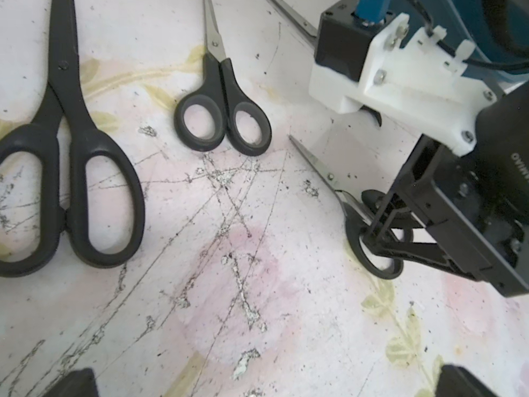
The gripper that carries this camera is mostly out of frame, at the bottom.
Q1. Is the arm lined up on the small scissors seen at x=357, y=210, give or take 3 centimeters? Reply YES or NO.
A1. NO

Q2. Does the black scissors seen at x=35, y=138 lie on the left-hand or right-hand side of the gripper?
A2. left

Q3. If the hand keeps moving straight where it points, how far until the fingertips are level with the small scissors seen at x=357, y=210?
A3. 16.0 centimeters

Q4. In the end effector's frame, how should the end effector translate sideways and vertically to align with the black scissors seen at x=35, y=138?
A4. left by 10.8 centimeters, up by 3.0 centimeters

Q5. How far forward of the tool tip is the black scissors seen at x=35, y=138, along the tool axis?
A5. 9.8 centimeters

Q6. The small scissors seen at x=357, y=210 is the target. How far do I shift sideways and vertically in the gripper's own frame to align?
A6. right by 6.5 centimeters, down by 4.3 centimeters

